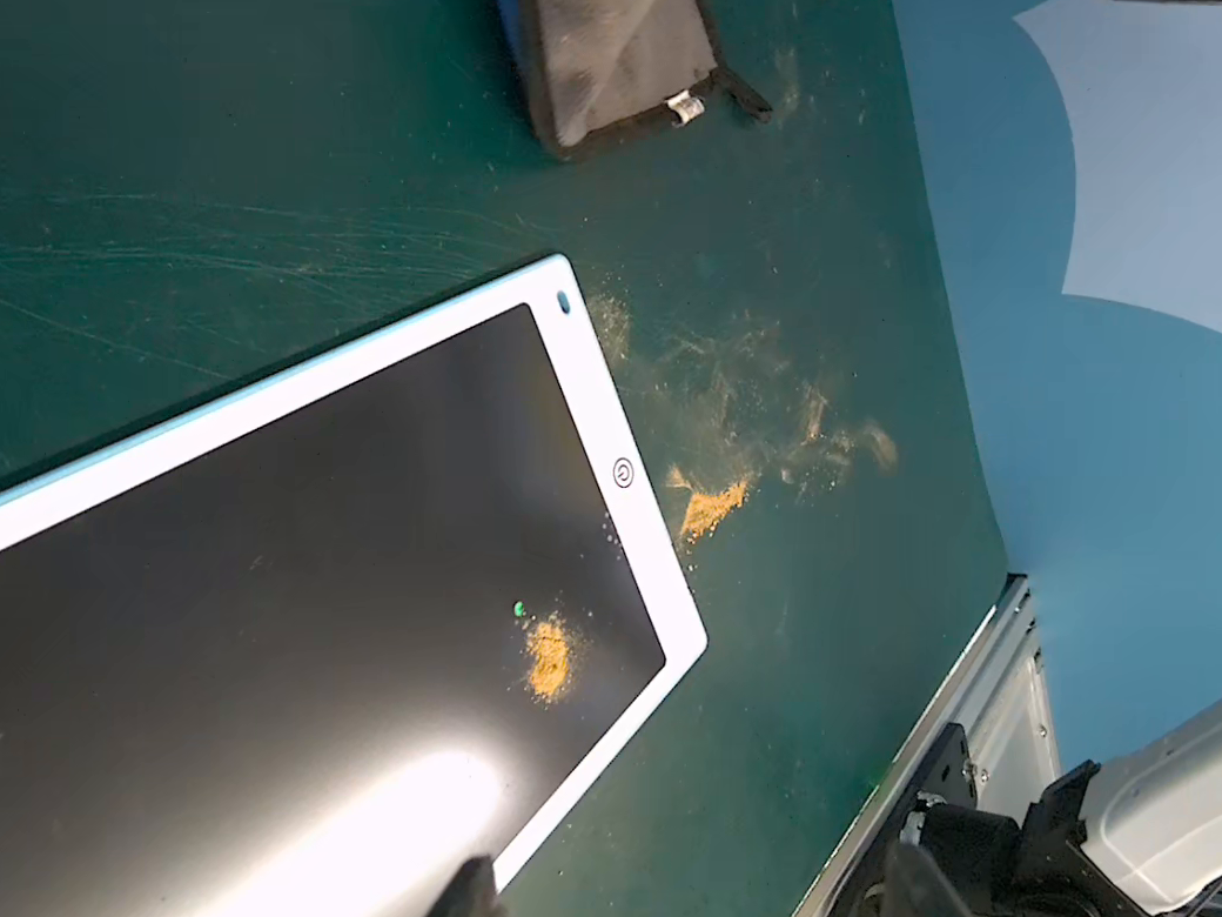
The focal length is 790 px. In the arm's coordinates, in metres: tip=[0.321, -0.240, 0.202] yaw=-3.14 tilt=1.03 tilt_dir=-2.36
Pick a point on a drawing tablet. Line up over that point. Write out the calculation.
Drawing tablet: pixel (193, 627)
Spot straight below the gripper: (168, 684)
Offset right in the image ≈ 0.004 m
Offset up in the image ≈ 0.013 m
Image right, in the arm's axes = (cos(yaw), sin(yaw)) = (cos(-3.14), sin(-3.14)) = (-1.000, -0.002)
Image up, in the arm's axes = (-sin(yaw), cos(yaw)) = (0.002, -1.000)
Move = offset right × image right + offset up × image up = 0.004 × (-1.000, -0.002) + 0.013 × (0.002, -1.000) = (-0.004, -0.013) m
New position = tip + move = (0.321, -0.240) + (-0.004, -0.013) = (0.317, -0.253) m
Distance to move = √((-0.004)² + (-0.013)²) = 0.014 m
Lined up before moving (within 0.02 m)? 0.014 < 0.02, so yes
